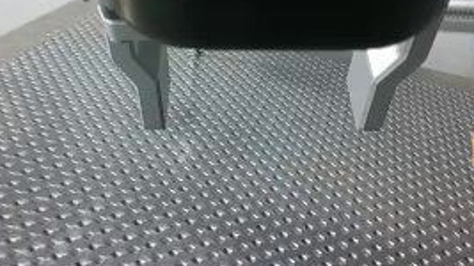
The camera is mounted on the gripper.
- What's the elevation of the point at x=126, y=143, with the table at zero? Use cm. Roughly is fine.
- 0 cm.
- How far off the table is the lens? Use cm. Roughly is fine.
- 32 cm.
